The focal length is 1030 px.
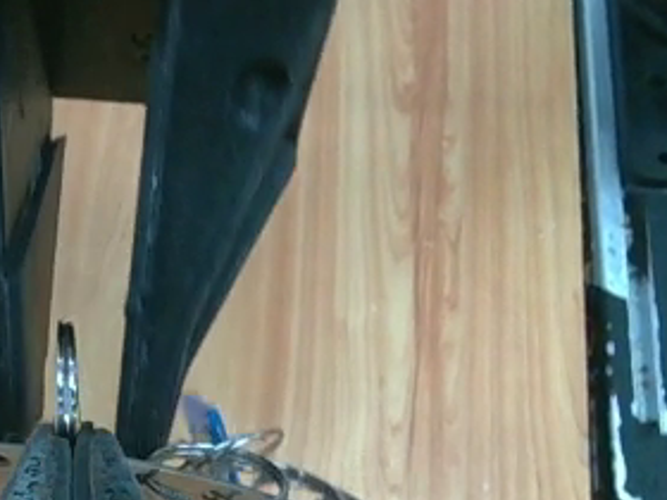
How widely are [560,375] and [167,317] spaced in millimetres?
318

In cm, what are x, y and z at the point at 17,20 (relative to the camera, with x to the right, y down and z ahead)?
(-4.7, -3.5, 15.1)

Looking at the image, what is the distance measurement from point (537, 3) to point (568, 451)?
221 mm

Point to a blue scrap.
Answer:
[198,415]

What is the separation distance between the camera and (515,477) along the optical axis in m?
0.423

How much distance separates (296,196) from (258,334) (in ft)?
0.225

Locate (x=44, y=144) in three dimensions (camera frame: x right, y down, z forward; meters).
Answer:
(-0.051, -0.019, 0.178)

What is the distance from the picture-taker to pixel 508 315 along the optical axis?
45.5 cm

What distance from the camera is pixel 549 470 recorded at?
427 millimetres

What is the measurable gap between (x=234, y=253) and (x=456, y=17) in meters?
0.393

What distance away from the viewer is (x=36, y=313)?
0.166 m

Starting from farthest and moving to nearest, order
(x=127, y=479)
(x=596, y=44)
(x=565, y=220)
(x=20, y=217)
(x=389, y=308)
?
(x=596, y=44) > (x=565, y=220) > (x=389, y=308) > (x=20, y=217) > (x=127, y=479)

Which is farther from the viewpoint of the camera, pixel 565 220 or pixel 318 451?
pixel 565 220

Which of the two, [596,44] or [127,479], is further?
[596,44]

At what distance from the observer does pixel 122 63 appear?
0.183 meters

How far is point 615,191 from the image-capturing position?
49.2cm

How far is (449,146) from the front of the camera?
490mm

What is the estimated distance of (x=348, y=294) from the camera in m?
0.449
